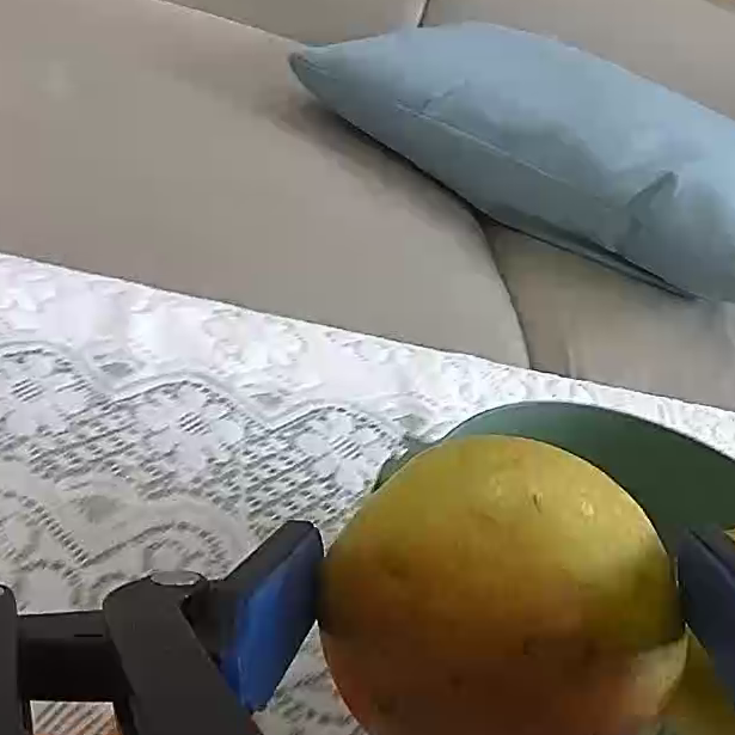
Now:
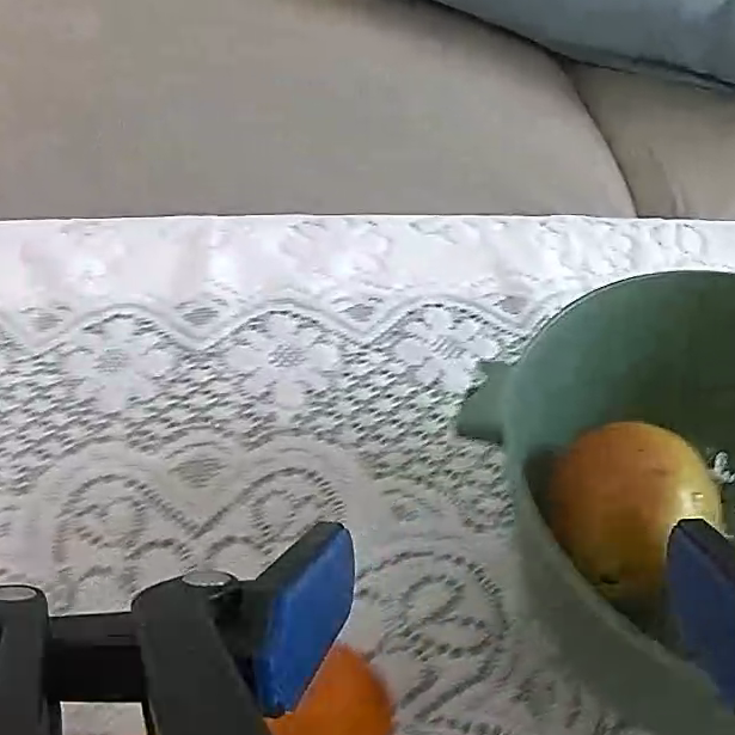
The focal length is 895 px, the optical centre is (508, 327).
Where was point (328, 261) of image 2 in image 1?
[244, 347]
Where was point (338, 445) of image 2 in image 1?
[233, 513]
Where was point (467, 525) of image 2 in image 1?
hidden
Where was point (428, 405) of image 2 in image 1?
[321, 495]
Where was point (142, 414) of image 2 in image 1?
[49, 444]
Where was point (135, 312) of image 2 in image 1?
[56, 352]
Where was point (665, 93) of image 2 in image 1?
[575, 265]
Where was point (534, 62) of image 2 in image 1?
[458, 215]
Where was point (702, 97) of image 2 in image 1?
[609, 275]
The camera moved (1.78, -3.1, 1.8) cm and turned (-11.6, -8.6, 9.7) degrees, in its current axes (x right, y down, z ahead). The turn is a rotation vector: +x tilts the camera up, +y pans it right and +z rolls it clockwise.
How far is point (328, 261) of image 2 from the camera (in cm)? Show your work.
In image 1: (244, 347)
Lens distortion: too large to triangulate
Depth by eye ≈ 44.9 cm
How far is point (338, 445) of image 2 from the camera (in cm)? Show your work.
In image 1: (233, 513)
Lens distortion: too large to triangulate
Depth by eye ≈ 35.7 cm
